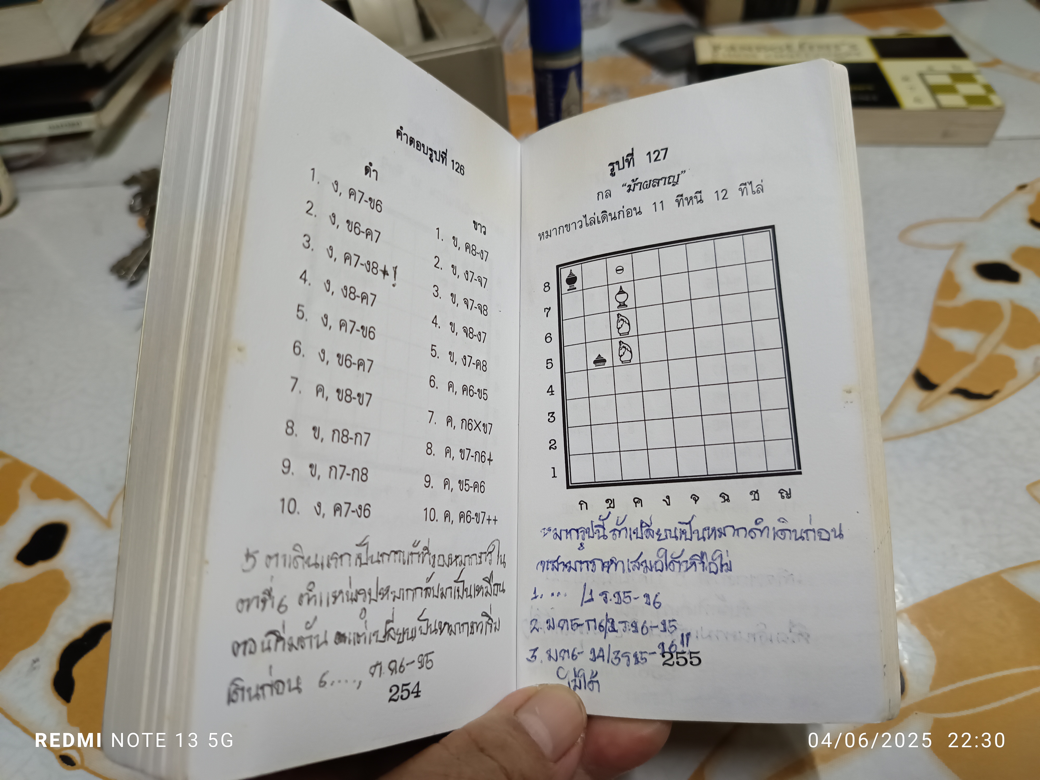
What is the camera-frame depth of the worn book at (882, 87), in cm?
46.6
